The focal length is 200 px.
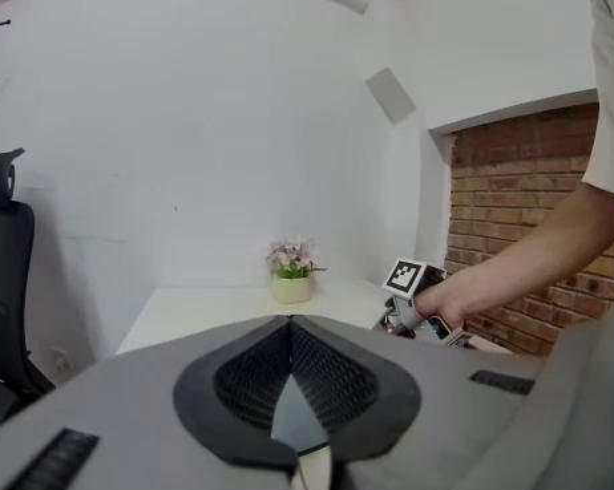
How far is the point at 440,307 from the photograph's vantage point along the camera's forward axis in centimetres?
28.1

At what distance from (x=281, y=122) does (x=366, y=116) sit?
39.8 cm

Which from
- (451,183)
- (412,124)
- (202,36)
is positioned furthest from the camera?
(451,183)

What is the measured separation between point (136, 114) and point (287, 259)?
2.267 ft

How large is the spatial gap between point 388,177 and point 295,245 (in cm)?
55.4

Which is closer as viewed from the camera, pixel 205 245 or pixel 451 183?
pixel 205 245

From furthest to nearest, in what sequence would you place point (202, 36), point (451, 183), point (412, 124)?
1. point (451, 183)
2. point (412, 124)
3. point (202, 36)

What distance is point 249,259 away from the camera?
67.3 cm

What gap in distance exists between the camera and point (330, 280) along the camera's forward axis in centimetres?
81.5

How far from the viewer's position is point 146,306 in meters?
0.450

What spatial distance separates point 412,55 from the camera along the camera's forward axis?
62.1 cm

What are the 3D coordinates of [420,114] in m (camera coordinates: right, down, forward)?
(0.495, -0.530, 0.681)

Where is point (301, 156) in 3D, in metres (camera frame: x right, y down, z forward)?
(-0.019, -0.319, 0.672)

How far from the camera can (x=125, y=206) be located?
1.588 ft

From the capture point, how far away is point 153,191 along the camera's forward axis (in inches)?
20.13

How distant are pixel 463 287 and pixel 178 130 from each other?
2.643 feet

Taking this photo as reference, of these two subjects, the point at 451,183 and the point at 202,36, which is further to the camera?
the point at 451,183

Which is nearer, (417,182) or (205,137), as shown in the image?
(205,137)

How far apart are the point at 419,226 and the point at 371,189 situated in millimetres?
249

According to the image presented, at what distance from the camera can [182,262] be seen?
0.590 meters

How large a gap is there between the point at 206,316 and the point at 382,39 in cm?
124.8

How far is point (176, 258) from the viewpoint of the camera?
579mm

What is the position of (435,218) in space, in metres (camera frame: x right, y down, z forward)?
(0.554, -0.099, 0.789)
